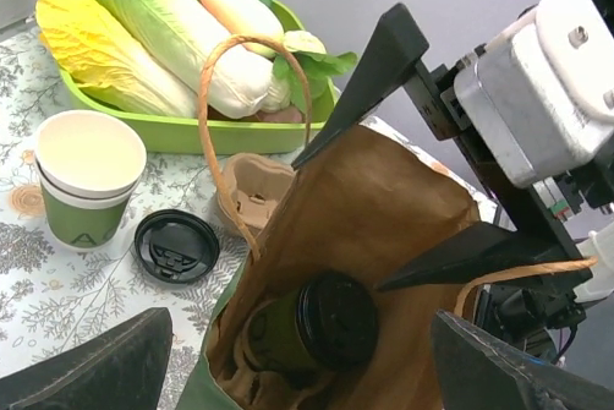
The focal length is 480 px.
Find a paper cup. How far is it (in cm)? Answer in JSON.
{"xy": [89, 154], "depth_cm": 40.8}
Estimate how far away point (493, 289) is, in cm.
72.2
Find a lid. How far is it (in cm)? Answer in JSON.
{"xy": [176, 246], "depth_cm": 53.5}
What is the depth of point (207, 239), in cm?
55.3
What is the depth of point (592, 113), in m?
0.130
